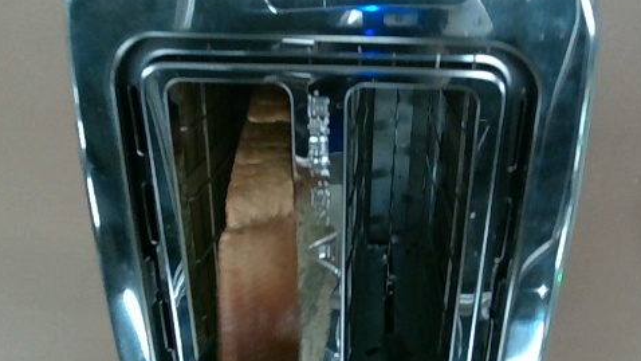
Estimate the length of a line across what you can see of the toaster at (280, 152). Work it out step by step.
Physical span ≈ 15.0 cm
Edge pixels: (79, 137), (580, 176)
Apparent span = √((580 − 79)² + (176 − 137)²) = 503 px
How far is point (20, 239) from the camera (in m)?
0.395
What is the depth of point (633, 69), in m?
0.312
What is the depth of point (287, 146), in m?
0.165
